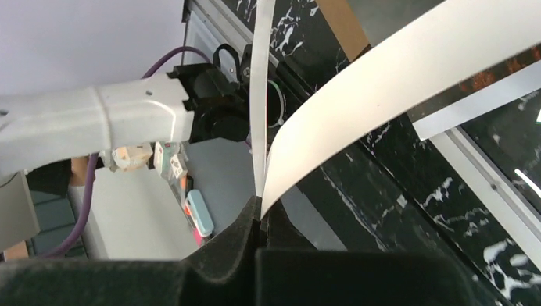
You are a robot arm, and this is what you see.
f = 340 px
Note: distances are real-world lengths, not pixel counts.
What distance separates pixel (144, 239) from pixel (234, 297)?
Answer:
251.1 cm
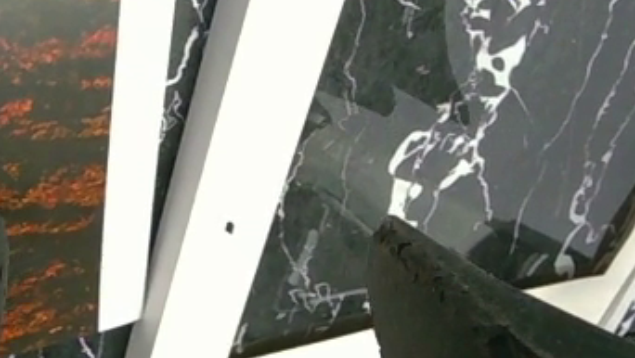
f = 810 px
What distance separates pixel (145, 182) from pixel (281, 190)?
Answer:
5.8 cm
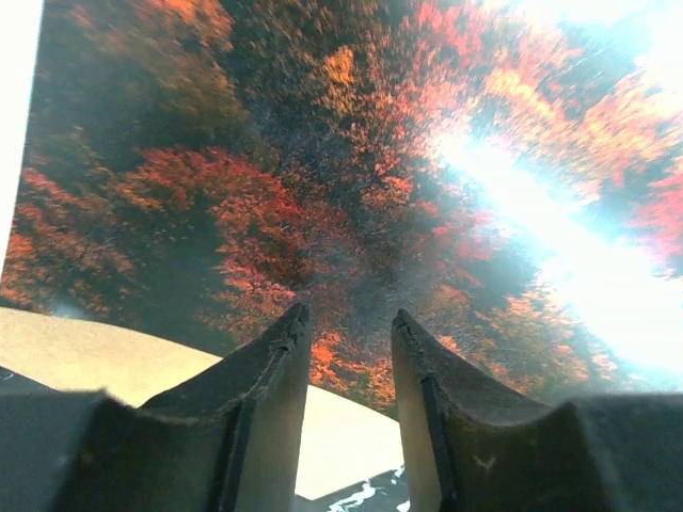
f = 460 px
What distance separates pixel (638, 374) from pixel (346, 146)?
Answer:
15.9 cm
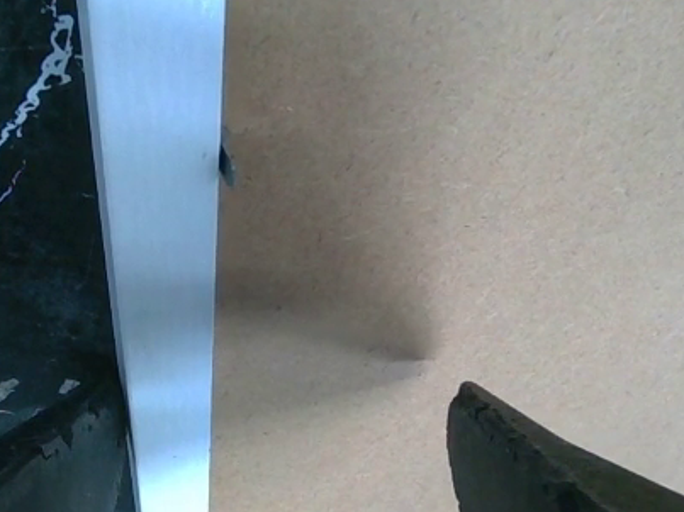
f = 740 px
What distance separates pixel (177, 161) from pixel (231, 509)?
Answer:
10.3 cm
